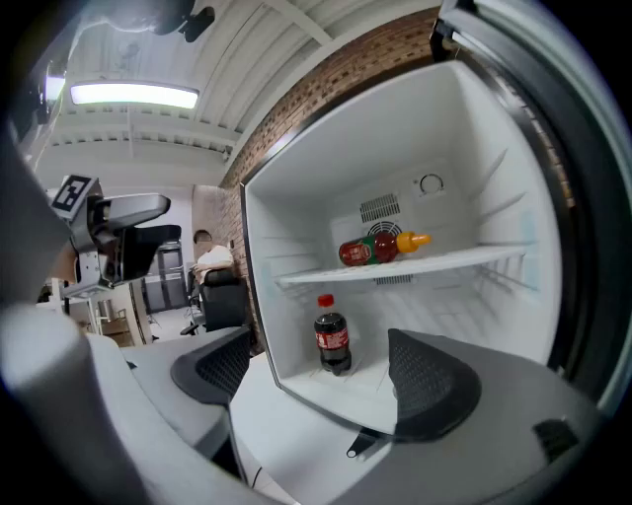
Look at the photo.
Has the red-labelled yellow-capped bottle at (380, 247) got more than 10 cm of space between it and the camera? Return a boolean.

true

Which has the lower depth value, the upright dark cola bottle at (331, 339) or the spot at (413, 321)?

the upright dark cola bottle at (331, 339)

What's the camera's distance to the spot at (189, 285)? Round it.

367 cm

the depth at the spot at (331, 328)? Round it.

25 cm

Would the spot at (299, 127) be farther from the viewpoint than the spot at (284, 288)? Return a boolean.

false

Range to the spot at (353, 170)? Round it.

26 cm

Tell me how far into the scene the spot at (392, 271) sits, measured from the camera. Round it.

15 cm

